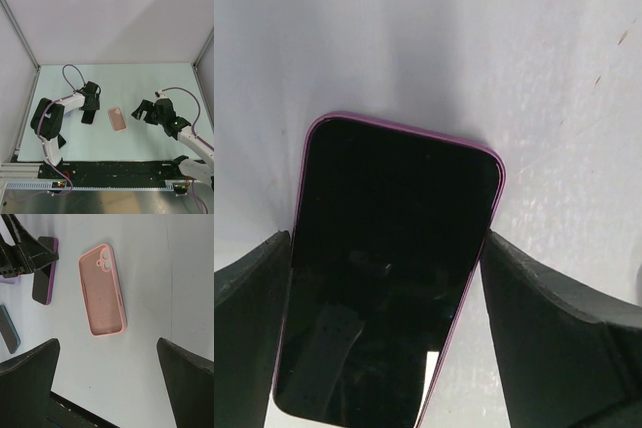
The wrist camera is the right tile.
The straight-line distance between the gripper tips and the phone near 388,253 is 0.8 centimeters.
